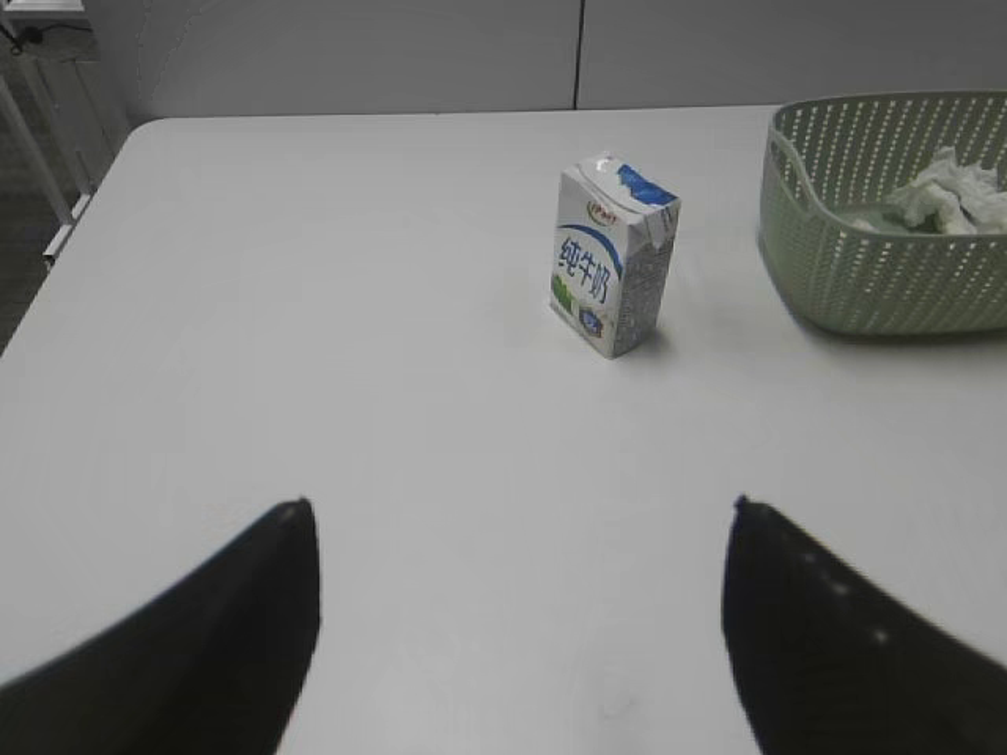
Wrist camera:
> Between the milk carton and the basket, which is at greater depth?
the basket
> If you measured the milk carton with a tape, what would you get along its longest side?
11.8 centimeters
> Could you tell me the width of the milk carton?
7.3 centimeters
